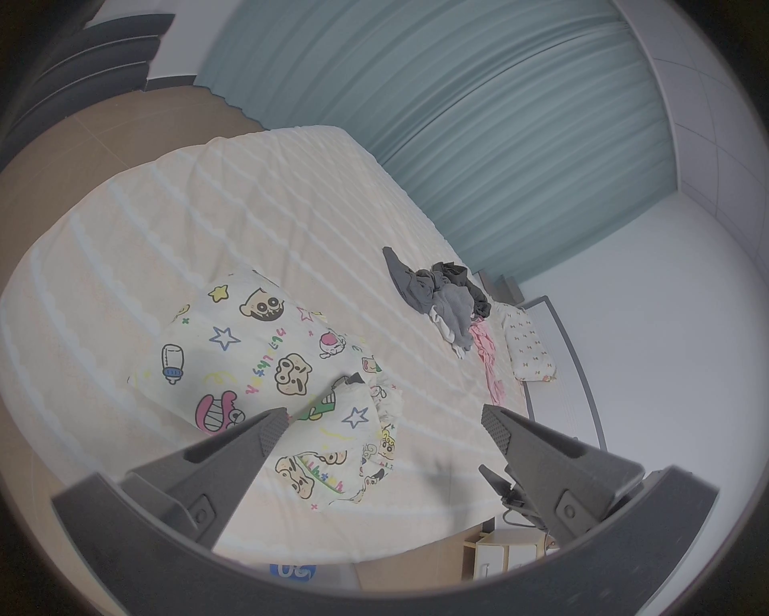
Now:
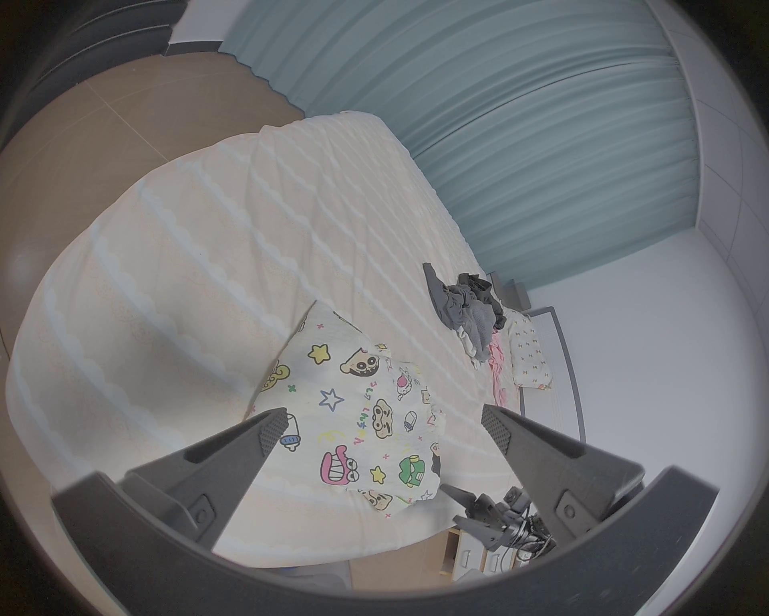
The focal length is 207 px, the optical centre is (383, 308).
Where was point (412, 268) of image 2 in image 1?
[368, 251]
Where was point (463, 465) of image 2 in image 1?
[450, 462]
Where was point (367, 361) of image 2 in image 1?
[267, 302]
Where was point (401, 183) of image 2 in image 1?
[361, 180]
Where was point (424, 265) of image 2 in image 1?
[384, 249]
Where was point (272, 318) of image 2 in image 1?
[194, 274]
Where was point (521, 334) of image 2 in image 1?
[516, 327]
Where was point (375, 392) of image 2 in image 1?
[286, 343]
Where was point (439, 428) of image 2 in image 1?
[392, 407]
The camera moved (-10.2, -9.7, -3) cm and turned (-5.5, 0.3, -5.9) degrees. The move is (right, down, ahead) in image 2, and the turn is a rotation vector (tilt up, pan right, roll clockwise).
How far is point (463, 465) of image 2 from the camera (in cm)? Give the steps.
Match in image 1: (450, 462)
Lens distortion: too large to triangulate
Depth by eye ≈ 45.3 cm
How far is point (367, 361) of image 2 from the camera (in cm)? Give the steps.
Match in image 1: (267, 302)
Lens distortion: too large to triangulate
Depth by eye ≈ 23.0 cm
